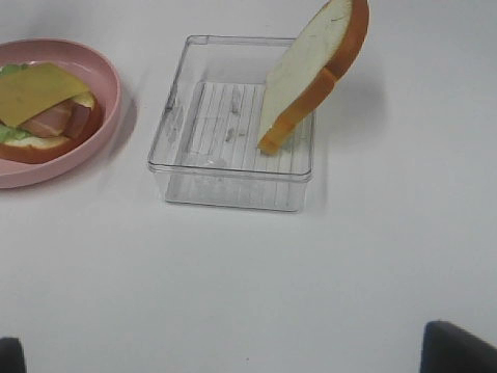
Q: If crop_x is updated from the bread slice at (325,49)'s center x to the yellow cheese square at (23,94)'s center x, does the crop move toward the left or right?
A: left
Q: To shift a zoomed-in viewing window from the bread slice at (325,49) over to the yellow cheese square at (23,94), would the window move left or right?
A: left
